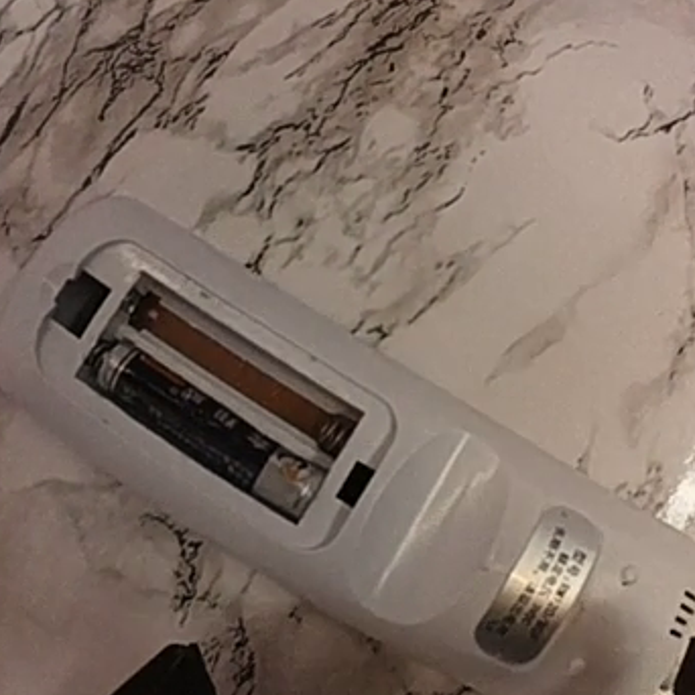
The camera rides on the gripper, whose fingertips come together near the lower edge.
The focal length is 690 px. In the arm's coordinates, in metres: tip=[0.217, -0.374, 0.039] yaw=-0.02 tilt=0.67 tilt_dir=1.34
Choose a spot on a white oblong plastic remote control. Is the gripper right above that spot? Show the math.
White oblong plastic remote control: pixel (446, 509)
Spot straight below the gripper: (432, 666)
Error right in the picture ~ 0.002 m
Error up in the picture ~ 0.027 m
Picture right, in the arm's axes = (cos(yaw), sin(yaw)) = (cos(-0.02), sin(-0.02)) = (1.000, -0.020)
Picture up, in the arm's axes = (-sin(yaw), cos(yaw)) = (0.020, 1.000)
Move = error right * picture right + error up * picture up = 0.002 * (1.000, -0.020) + 0.027 * (0.020, 1.000) = (0.003, 0.027) m
New position = tip + move = (0.217, -0.374) + (0.003, 0.027) = (0.220, -0.347) m
Distance to move = sqrt(0.003**2 + 0.027**2) = 0.027 m
Lined up (within 0.02 m)? 0.027 >= 0.02, so no
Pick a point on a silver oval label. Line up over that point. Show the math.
Silver oval label: pixel (545, 584)
Spot straight below the gripper: (432, 666)
Error right in the picture ~ 0.019 m
Error up in the picture ~ 0.014 m
Picture right, in the arm's axes = (cos(yaw), sin(yaw)) = (cos(-0.02), sin(-0.02)) = (1.000, -0.020)
Picture up, in the arm's axes = (-sin(yaw), cos(yaw)) = (0.020, 1.000)
Move = error right * picture right + error up * picture up = 0.019 * (1.000, -0.020) + 0.014 * (0.020, 1.000) = (0.019, 0.014) m
New position = tip + move = (0.217, -0.374) + (0.019, 0.014) = (0.236, -0.360) m
Distance to move = sqrt(0.019**2 + 0.014**2) = 0.024 m
Lined up before moving (within 0.02 m)? 0.024 >= 0.02, so no
